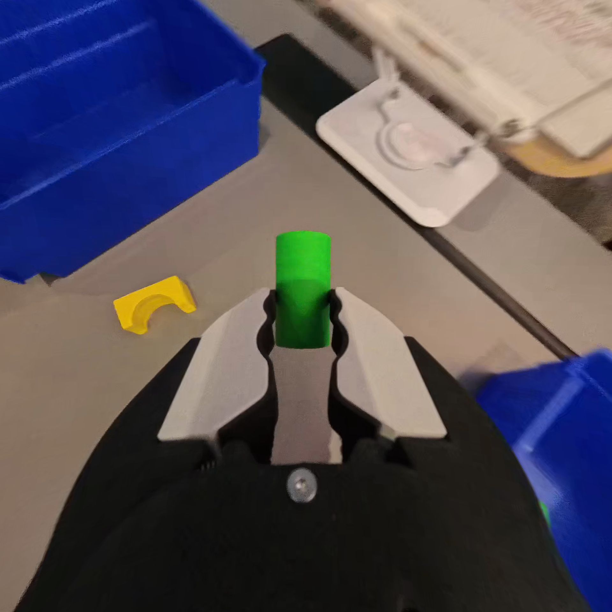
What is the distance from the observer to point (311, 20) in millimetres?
412

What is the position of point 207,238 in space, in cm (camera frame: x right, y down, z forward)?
(-11.4, -7.8, 29.7)

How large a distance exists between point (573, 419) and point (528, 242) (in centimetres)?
21.3

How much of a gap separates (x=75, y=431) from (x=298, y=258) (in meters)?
0.269

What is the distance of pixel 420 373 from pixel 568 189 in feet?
6.246

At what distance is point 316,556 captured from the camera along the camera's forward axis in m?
0.042

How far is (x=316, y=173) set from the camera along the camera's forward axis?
333 mm

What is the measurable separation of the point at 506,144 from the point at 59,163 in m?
0.464

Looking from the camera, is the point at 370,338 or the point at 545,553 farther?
the point at 370,338

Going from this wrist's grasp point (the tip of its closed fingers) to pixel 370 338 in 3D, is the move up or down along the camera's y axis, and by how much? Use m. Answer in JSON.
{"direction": "down", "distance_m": 0.019}

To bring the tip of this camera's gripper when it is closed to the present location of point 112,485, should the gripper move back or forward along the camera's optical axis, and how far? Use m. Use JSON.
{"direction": "back", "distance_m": 0.092}

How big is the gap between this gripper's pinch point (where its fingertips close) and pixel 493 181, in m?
0.371

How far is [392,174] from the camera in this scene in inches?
13.31

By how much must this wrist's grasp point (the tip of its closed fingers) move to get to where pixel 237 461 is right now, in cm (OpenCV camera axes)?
(-1.4, 4.1, -8.8)

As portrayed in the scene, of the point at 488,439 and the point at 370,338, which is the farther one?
the point at 370,338

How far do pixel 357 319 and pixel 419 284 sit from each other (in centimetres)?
23.1

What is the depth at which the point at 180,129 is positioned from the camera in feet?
0.746

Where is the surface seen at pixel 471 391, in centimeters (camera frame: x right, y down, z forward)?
(17.6, 9.1, 27.3)

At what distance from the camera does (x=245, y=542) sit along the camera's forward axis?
43 mm

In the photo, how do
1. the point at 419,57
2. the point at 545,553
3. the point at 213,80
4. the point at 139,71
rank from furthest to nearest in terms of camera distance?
the point at 139,71, the point at 213,80, the point at 419,57, the point at 545,553

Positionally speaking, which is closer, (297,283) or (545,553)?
(545,553)

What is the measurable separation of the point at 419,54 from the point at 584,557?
1.503ft

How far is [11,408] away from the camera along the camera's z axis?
0.235m

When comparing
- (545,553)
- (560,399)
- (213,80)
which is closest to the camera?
(545,553)

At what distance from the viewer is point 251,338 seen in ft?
0.308

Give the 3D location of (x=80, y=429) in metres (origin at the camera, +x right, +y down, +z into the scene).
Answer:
(-0.207, 0.113, 0.235)

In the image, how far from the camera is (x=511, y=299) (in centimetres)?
30.7
